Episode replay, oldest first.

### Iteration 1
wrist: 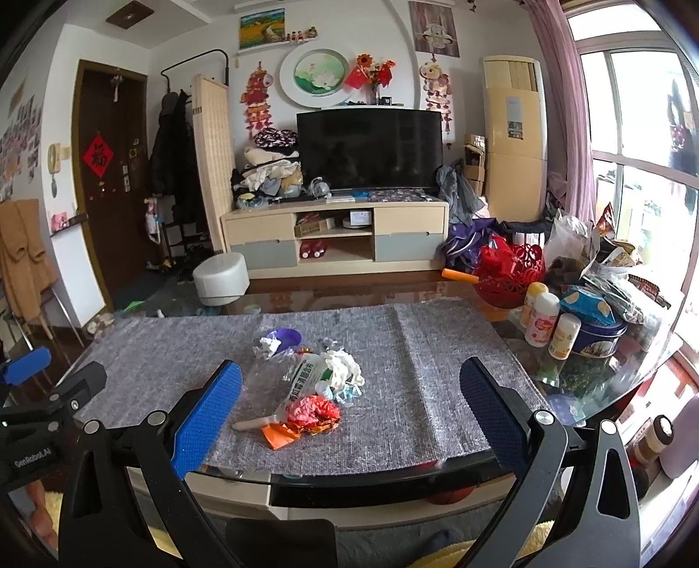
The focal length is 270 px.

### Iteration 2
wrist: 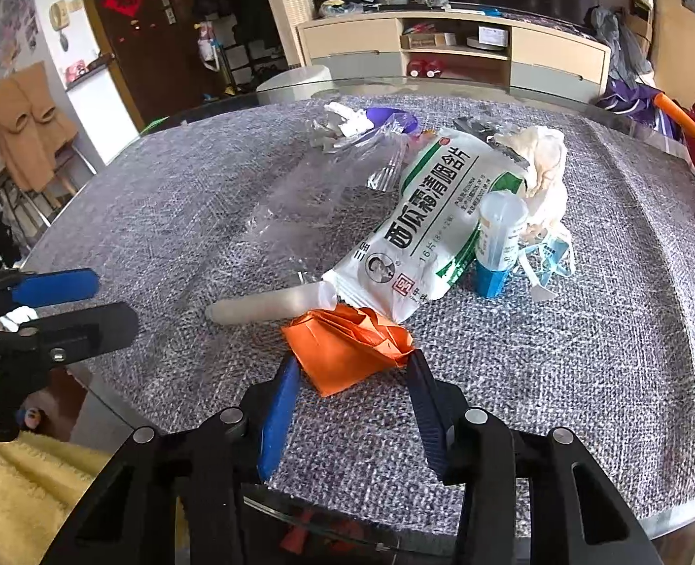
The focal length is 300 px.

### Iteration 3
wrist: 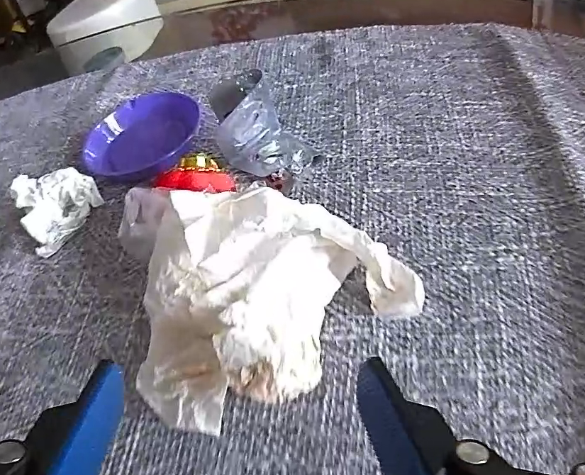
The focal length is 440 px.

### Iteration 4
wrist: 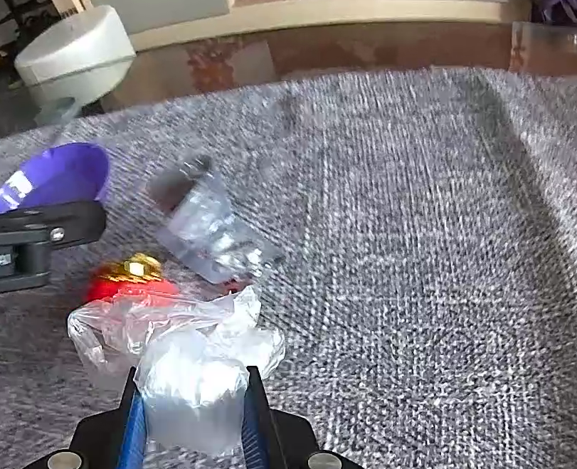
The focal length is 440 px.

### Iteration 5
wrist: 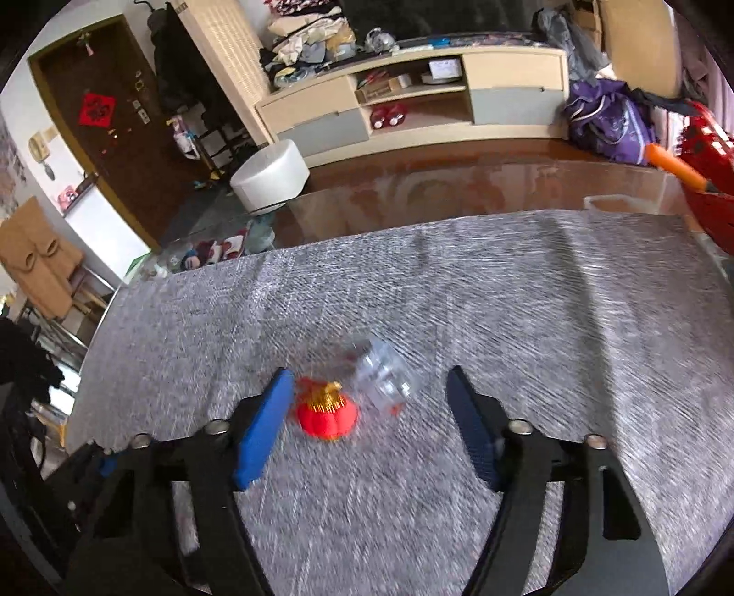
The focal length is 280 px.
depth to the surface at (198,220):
1.5 meters
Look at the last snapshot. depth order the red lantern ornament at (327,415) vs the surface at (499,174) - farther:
the surface at (499,174)
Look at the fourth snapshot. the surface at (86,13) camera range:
1.2 meters
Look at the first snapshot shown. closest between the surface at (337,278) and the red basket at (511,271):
the red basket at (511,271)
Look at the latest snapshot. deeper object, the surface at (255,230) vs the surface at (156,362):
the surface at (255,230)
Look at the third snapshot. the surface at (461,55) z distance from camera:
0.3 meters
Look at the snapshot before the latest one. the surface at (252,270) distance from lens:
0.2 meters
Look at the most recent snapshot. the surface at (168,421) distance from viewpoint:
0.2 meters
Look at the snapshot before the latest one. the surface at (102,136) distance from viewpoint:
0.3 meters
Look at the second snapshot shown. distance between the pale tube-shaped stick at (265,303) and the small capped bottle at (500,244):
0.1 meters
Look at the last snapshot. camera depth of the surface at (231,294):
0.3 meters
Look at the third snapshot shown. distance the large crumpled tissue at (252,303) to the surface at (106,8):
1.2 meters
